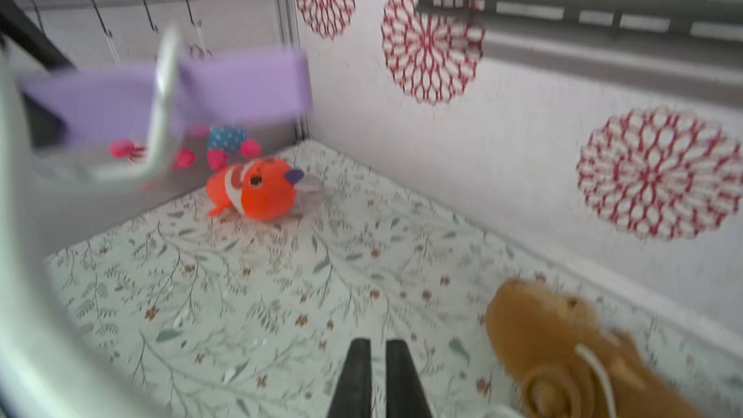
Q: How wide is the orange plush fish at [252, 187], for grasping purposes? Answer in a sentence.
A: The true width of the orange plush fish at [252, 187] is 3.9 in.
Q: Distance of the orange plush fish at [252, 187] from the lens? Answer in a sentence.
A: By my estimate, the orange plush fish at [252, 187] is 21.2 in from the camera.
